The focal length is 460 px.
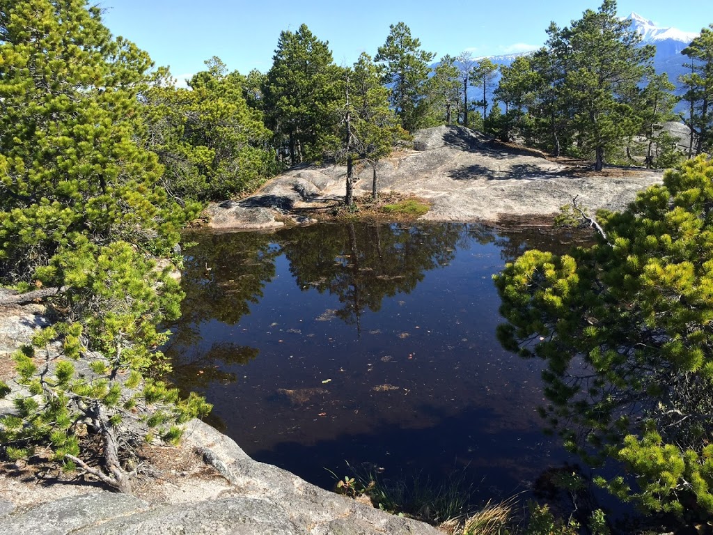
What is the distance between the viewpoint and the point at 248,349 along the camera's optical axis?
59.2 feet

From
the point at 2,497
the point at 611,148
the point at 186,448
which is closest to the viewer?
the point at 2,497

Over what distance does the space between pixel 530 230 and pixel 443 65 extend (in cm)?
3649

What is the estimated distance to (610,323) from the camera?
8.20 metres

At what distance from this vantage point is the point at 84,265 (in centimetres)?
892

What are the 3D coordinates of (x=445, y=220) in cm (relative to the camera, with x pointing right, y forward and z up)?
(739, 3797, 391)

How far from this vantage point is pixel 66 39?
1684 centimetres

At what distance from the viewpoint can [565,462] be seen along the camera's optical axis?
37.6 feet

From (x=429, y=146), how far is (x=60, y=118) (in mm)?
41898

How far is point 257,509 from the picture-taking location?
7.56 metres

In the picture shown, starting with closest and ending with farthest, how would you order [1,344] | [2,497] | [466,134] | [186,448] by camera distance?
[2,497] < [186,448] < [1,344] < [466,134]

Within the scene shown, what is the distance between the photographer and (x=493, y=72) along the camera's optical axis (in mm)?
65938

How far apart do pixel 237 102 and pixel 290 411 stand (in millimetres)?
36063

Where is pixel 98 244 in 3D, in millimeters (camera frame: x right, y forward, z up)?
(-8657, 15297, 759)

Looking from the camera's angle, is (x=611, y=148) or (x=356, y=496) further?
(x=611, y=148)

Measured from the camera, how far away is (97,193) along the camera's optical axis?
15.6 metres

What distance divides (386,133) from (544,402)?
2775 centimetres

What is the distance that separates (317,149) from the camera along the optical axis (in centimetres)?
3906

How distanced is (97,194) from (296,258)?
15.7 metres

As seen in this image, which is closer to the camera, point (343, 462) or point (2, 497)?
point (2, 497)

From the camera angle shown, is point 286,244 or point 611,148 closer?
point 286,244

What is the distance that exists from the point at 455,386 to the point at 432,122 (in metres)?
49.0

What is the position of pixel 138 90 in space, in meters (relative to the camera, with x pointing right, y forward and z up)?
(-9.97, 20.89, 8.09)
